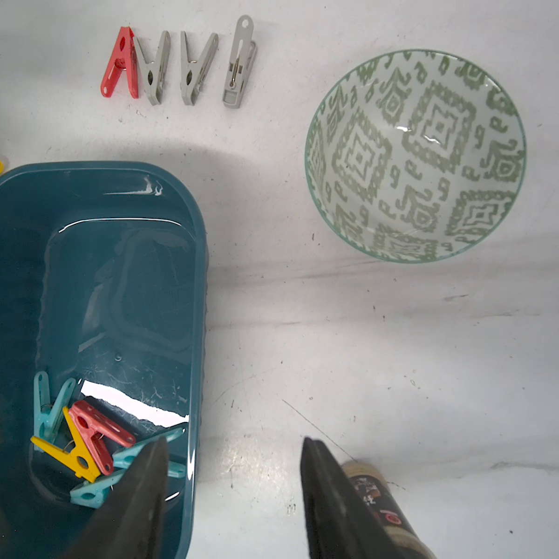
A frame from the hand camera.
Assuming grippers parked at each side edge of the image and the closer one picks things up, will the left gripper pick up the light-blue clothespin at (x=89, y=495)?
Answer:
Yes.
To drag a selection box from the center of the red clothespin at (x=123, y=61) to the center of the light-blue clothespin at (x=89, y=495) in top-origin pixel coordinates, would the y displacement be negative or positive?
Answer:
Positive.
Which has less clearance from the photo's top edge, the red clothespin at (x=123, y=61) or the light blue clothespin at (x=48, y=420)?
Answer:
The red clothespin.
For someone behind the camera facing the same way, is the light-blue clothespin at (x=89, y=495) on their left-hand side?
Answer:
Yes.
